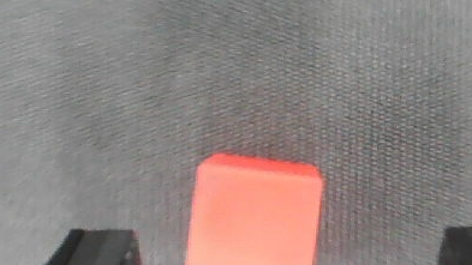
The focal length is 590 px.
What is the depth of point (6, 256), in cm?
19.0
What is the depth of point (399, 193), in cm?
19.2
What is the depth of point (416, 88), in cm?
19.2
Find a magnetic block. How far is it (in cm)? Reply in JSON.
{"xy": [252, 235], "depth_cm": 15.7}
